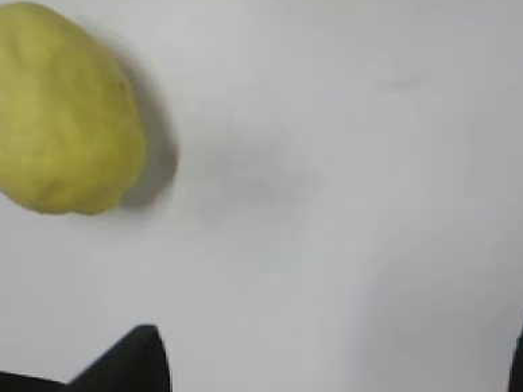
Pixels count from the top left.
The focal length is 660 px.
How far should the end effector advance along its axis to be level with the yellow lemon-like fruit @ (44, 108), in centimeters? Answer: 11.2 centimeters.
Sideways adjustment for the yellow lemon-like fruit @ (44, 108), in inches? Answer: Left 3.6 inches.
